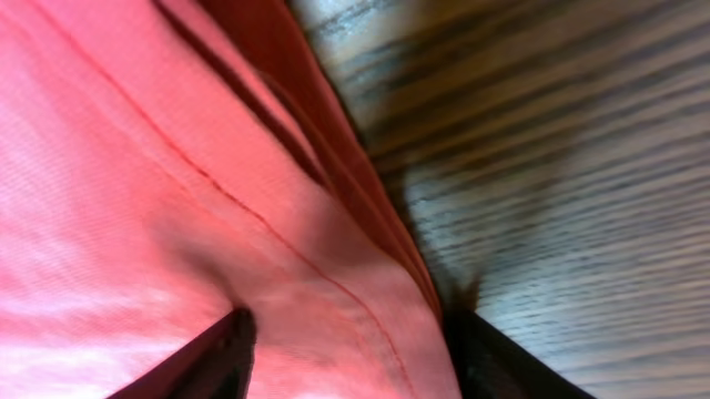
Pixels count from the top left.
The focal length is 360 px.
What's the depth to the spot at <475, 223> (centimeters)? 7.6 cm
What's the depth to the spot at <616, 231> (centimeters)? 7.3 cm
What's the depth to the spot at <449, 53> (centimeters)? 5.7 cm
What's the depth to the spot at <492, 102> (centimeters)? 6.1 cm
